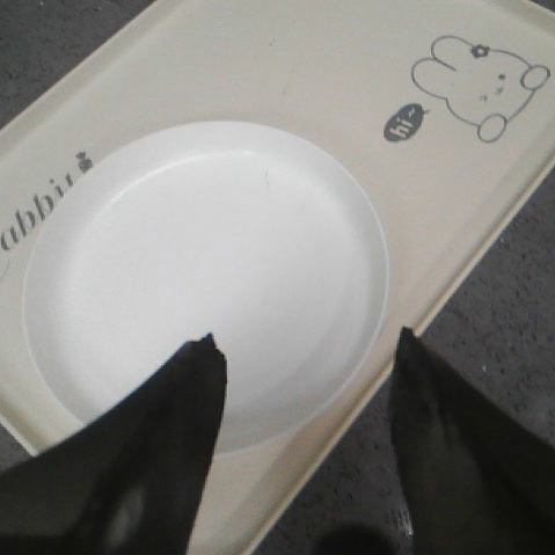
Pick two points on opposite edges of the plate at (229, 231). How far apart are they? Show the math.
True size: about 18.3 cm
Edges: (37, 241), (381, 322)
Apparent size = sqrt((381 - 37)^2 + (322 - 241)^2) = 353 px
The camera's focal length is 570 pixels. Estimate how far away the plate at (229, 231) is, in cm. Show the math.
Distance = focal length * true size / apparent size = 570 * 18.3 / 353 = 29.5 cm
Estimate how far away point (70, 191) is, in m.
0.308
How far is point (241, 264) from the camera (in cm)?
30.7
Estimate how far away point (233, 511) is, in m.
0.260
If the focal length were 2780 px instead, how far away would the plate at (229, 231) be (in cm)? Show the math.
Distance = focal length * true size / apparent size = 2780 * 18.3 / 353 = 144.1 cm
